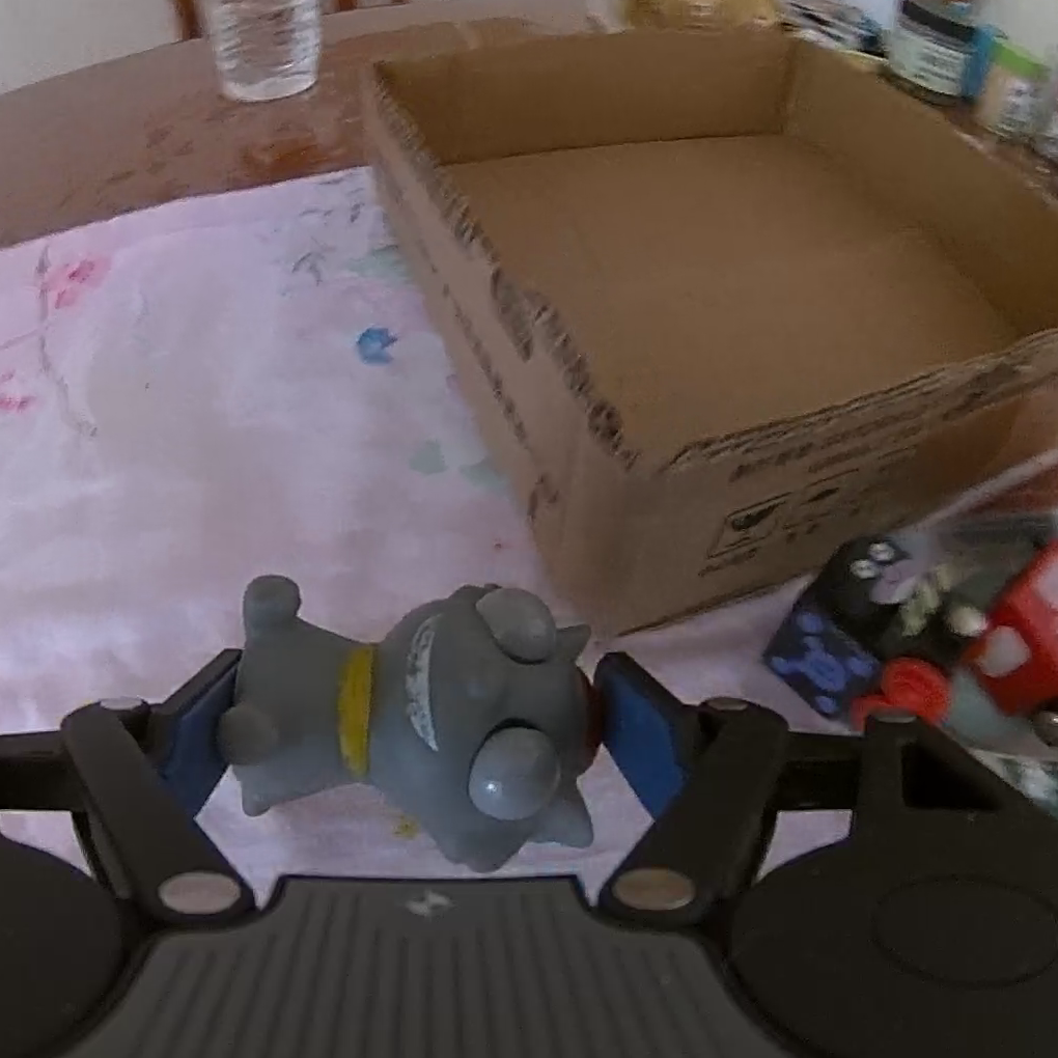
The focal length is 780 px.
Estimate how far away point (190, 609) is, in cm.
20.6
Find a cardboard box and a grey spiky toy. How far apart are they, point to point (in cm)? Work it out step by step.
Cardboard box: pixel (744, 311), depth ≈ 26.9 cm
Grey spiky toy: pixel (467, 715), depth ≈ 12.9 cm
Difference in the image plane ≈ 15.3 cm
Depth difference = 26.9 − 12.9 = 14.0 cm
Distance = √(difference in the image plane² + depth difference²) = √(15.3² + 14.0²) = 20.7 cm
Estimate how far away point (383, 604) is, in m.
0.209
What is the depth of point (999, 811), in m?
0.066
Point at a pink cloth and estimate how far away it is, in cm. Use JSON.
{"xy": [18, 490], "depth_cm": 23.4}
